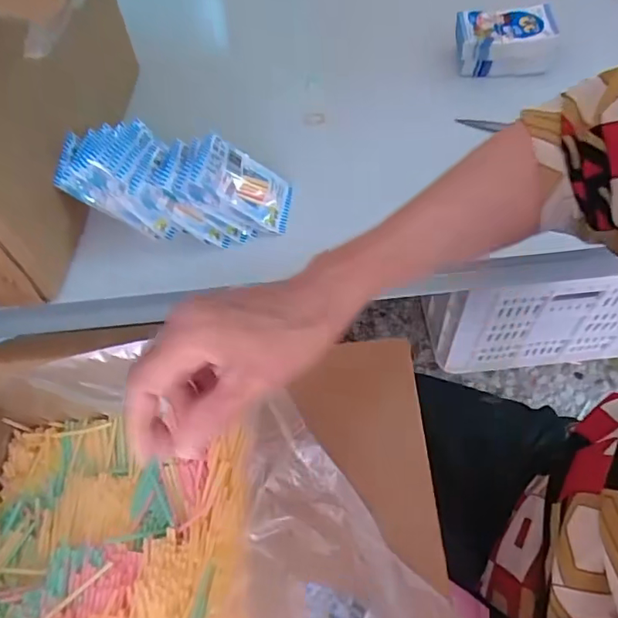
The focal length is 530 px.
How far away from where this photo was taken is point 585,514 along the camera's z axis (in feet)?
1.040

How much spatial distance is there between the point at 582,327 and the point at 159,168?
92.1 cm

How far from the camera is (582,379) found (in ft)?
3.807

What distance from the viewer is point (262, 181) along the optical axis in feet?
1.721

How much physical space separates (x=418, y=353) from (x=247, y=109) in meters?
0.946

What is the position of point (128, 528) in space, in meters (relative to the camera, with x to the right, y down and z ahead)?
(-0.152, 0.185, 0.442)

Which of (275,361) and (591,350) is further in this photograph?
(591,350)

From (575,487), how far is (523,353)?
0.837m

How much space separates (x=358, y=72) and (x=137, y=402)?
5.331ft

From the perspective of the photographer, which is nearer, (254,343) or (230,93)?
(254,343)

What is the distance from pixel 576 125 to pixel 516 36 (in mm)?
391

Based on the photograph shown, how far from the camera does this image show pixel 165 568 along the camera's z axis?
0.403 meters

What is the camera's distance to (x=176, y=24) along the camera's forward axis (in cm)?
129.1

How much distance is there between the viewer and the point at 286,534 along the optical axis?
33.4 cm

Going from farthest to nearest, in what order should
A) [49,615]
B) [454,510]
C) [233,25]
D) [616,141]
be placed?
[233,25], [454,510], [49,615], [616,141]

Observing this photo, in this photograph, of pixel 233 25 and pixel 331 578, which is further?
pixel 233 25

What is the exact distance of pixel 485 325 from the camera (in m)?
1.025

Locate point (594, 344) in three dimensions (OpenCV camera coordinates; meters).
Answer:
(0.615, 0.076, 1.134)

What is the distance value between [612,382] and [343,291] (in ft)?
3.596

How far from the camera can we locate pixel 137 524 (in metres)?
0.447

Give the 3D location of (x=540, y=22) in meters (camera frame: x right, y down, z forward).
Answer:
(0.278, -0.344, 0.631)

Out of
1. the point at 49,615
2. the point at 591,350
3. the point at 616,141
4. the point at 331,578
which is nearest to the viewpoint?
the point at 616,141

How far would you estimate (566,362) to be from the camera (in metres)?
1.181
